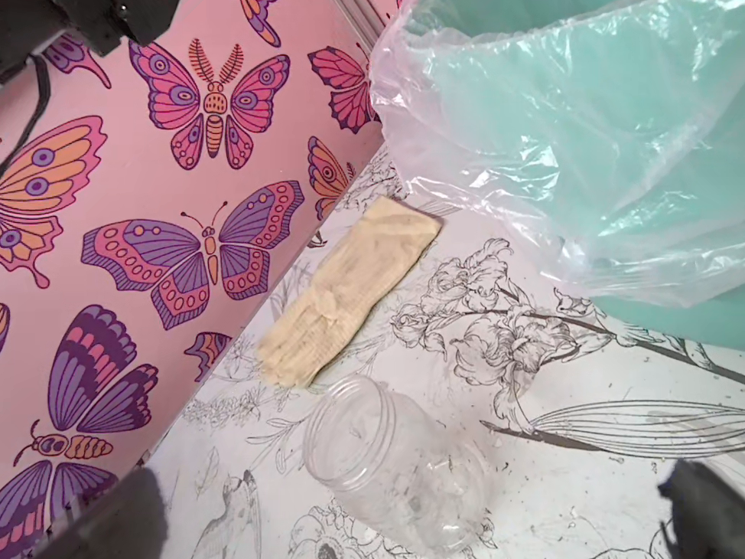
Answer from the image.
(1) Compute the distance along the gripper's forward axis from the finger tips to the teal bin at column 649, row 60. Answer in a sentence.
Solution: The axial distance from the jaws to the teal bin at column 649, row 60 is 11.6 centimeters.
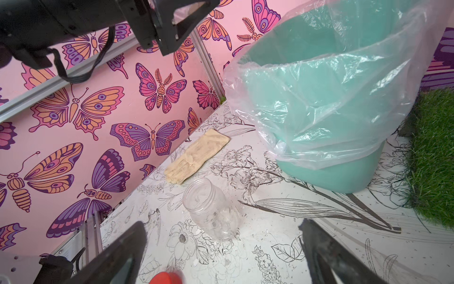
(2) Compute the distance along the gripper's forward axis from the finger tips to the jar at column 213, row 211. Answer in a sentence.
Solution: The axial distance from the jaws to the jar at column 213, row 211 is 13.8 centimeters.
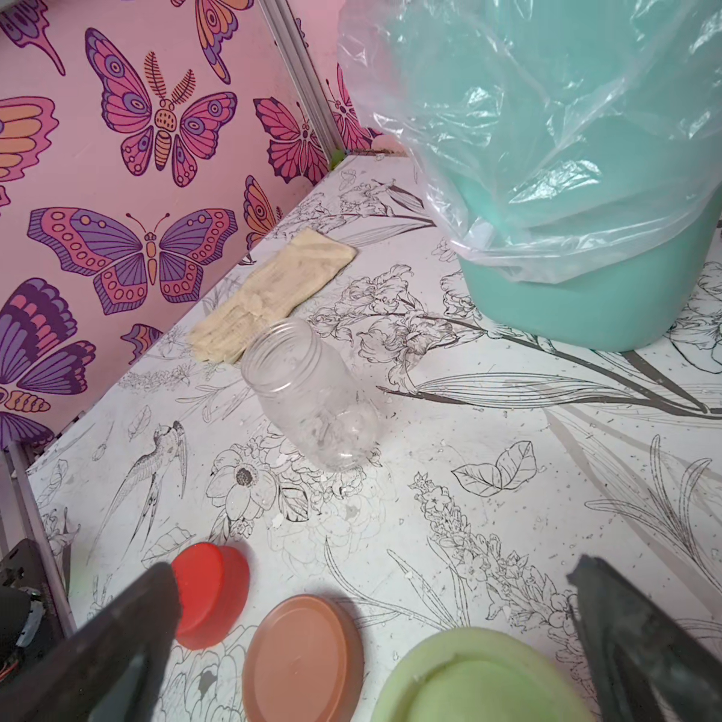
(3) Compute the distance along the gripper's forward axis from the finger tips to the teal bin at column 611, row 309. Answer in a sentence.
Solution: The axial distance from the jaws to the teal bin at column 611, row 309 is 22.1 centimeters.
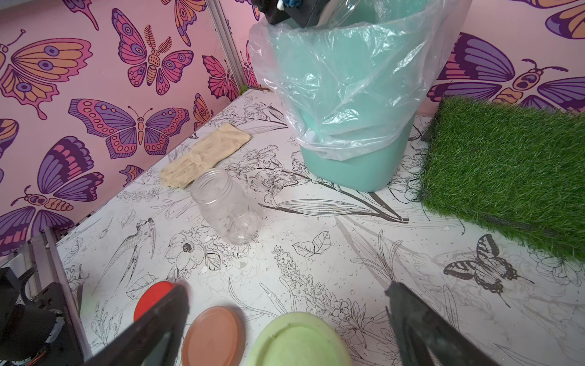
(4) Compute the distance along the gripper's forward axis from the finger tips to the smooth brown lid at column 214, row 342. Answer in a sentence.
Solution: The axial distance from the jaws to the smooth brown lid at column 214, row 342 is 9.2 centimeters.
